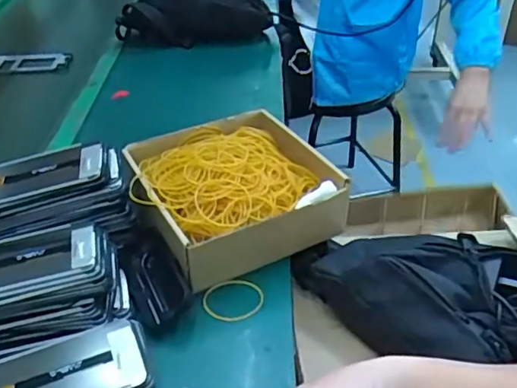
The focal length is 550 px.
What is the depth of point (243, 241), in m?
0.577
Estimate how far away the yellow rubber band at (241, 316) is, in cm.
54.4
